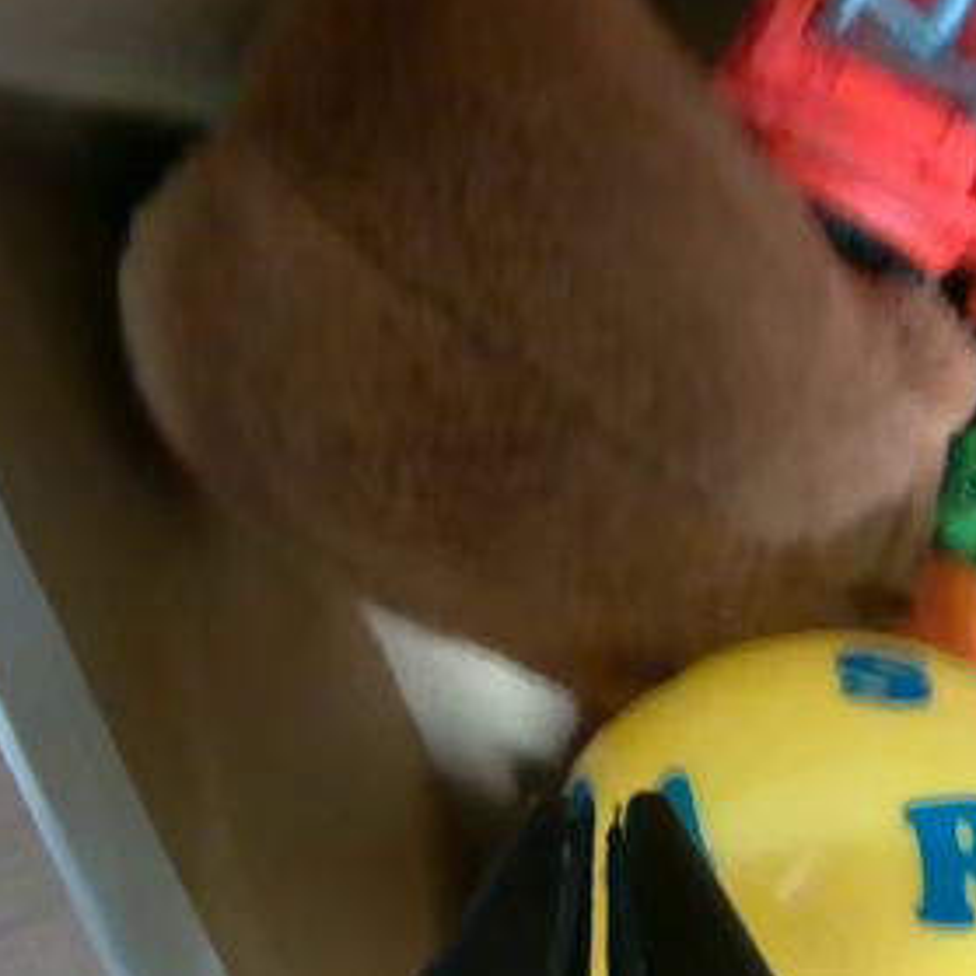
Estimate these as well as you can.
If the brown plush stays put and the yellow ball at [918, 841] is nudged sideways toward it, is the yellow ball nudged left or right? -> left
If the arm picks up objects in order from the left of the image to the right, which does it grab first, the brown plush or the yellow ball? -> the brown plush
